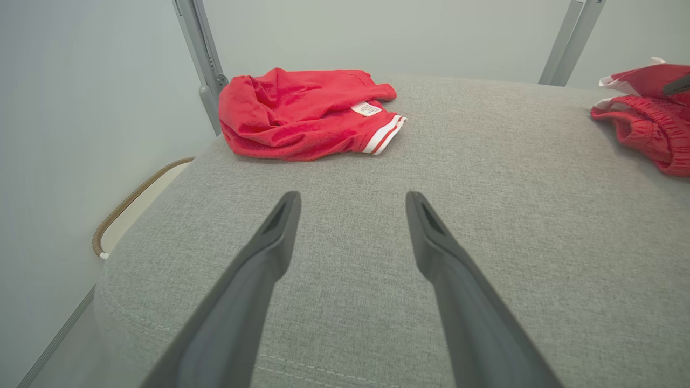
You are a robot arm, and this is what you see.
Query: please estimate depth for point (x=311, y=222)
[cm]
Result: about 22 cm
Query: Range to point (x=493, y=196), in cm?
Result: about 23 cm
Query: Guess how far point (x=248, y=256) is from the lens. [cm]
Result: about 7 cm
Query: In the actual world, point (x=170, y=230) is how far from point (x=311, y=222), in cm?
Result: about 13 cm
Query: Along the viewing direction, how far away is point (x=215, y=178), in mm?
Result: about 277 mm
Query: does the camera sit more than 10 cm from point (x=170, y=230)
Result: yep
